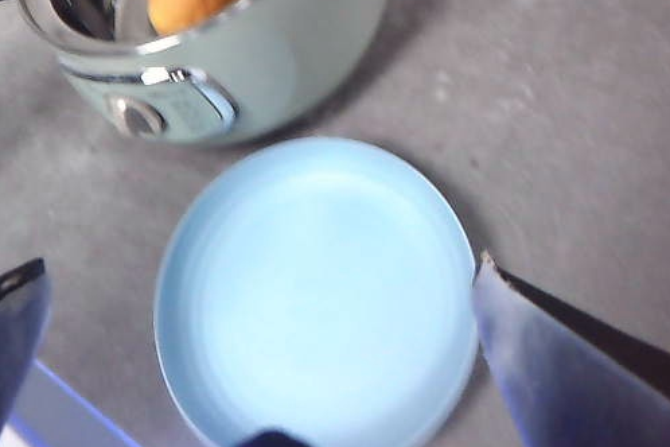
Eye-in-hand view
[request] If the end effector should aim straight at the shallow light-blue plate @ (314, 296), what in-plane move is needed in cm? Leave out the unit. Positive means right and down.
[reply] [+3.2, +14.6]
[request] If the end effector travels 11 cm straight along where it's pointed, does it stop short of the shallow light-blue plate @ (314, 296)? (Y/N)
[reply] Y.
